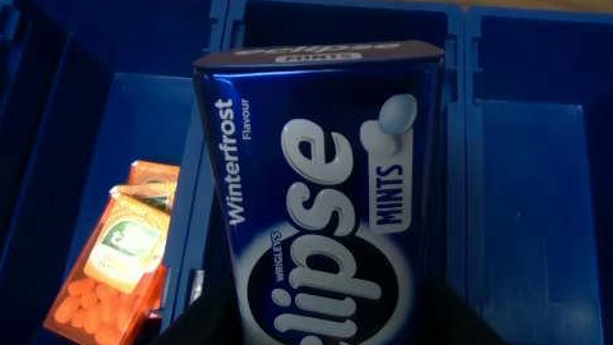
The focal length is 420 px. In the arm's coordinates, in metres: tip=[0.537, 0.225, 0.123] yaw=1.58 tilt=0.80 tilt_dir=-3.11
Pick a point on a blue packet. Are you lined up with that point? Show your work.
Blue packet: at (319, 111)
Where the gripper would land if lowered vertically: (342, 271)
Offset right in the image: about -0.004 m
Offset up in the image: about 0.023 m
Image right, in the arm's axes = (cos(yaw), sin(yaw)) = (cos(1.58), sin(1.58)) = (-0.009, 1.000)
Image up, in the arm's axes = (-sin(yaw), cos(yaw)) = (-1.000, -0.009)
Move = offset right * image right + offset up * image up = -0.004 * (-0.009, 1.000) + 0.023 * (-1.000, -0.009) = (-0.023, -0.004) m
Target = tip + move = (0.537, 0.225) + (-0.023, -0.004) = (0.514, 0.221) m
Distance to move = sqrt((-0.023)^2 + (-0.004)^2) = 0.023 m
Lined up (within 0.02 m)? 0.023 >= 0.02, so no
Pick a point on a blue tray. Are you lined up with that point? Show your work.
Blue tray: at (591, 256)
Where the gripper would land if lowered vertically: (342, 271)
Offset right in the image: about 0.131 m
Offset up in the image: about 0.012 m
Image right, in the arm's axes = (cos(yaw), sin(yaw)) = (cos(1.58), sin(1.58)) = (-0.009, 1.000)
Image up, in the arm's axes = (-sin(yaw), cos(yaw)) = (-1.000, -0.009)
Move = offset right * image right + offset up * image up = 0.131 * (-0.009, 1.000) + 0.012 * (-1.000, -0.009) = (-0.013, 0.131) m
Target = tip + move = (0.537, 0.225) + (-0.013, 0.131) = (0.524, 0.356) m
Distance to move = sqrt((-0.013)^2 + 0.131^2) = 0.132 m
Lined up (within 0.02 m)? 0.132 >= 0.02, so no
